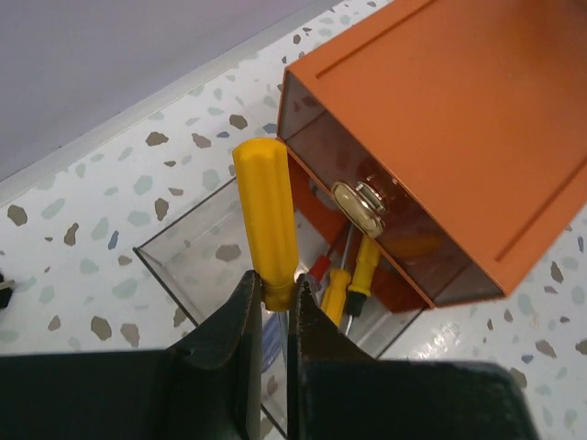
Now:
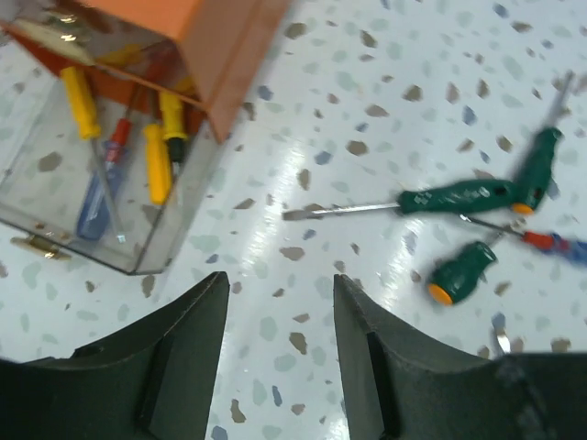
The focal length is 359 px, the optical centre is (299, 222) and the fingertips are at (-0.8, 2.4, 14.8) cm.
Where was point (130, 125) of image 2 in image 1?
[329, 264]
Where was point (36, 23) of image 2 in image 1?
[351, 189]
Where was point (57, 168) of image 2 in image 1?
[232, 261]
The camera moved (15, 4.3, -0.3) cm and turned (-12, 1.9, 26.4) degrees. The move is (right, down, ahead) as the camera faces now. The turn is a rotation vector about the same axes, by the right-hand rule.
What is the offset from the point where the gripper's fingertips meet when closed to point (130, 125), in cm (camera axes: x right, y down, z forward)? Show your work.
Same point in image 1: (329, 264)
Lens distortion: small
With the camera's turn undone = (329, 264) rotated by (12, -1.9, -26.4) degrees = (316, 176)
Parallax in x = 316 - 130 = 186 px
Pixels from centre = 316 - 299 = 17 px
Depth = (focal length * move right - pixels from centre * move ahead) / parallax = (359 * 15 - 17 * (-0.3)) / 186 = (5385 - (-5.1)) / 186 = 5390.1 / 186 = 29.0 cm
Right of the camera ≈ -13.8 cm
Down from the camera ≈ -8.0 cm
From the fingertips = (right, down, depth) - fingertips = (-13.8, -8.0, 29.0) - (-0.8, 2.4, 14.8) = (-13.0, -10.4, 14.2) cm
Between the fingers? no
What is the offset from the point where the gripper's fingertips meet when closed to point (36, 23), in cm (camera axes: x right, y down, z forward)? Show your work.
Same point in image 1: (351, 189)
Lens distortion: small
With the camera's turn undone = (351, 189) rotated by (12, -1.9, -26.4) degrees = (303, 95)
Parallax in x = 303 - 36 = 267 px
Pixels from centre = 303 - 299 = 4 px
Depth = (focal length * move right - pixels from centre * move ahead) / parallax = (359 * 15 - 4 * (-0.3)) / 267 = (5385 - (-1.2)) / 267 = 5386.2 / 267 = 20.2 cm
Right of the camera ≈ -15.0 cm
Down from the camera ≈ -11.4 cm
From the fingertips = (right, down, depth) - fingertips = (-15.0, -11.4, 20.2) - (-0.8, 2.4, 14.8) = (-14.2, -13.8, 5.4) cm
Between the fingers? no
